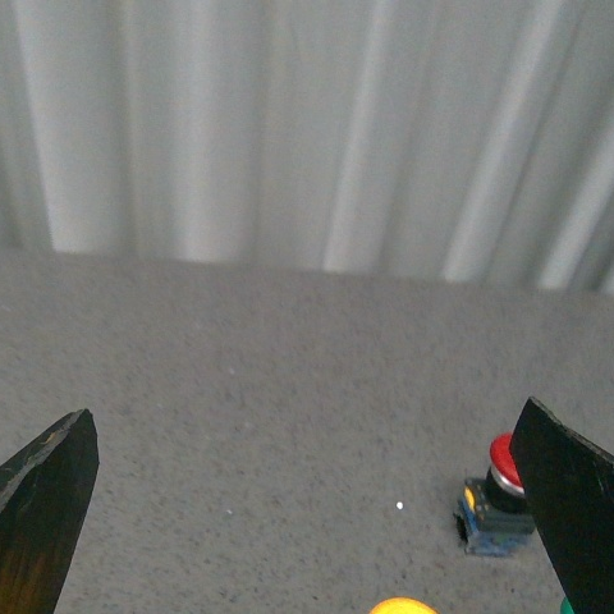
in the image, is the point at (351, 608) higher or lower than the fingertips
Lower
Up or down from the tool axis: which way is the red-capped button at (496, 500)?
Down
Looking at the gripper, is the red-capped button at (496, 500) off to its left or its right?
Right
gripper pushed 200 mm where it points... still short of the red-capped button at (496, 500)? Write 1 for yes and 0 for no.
0
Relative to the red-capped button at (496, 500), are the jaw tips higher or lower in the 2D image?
Higher
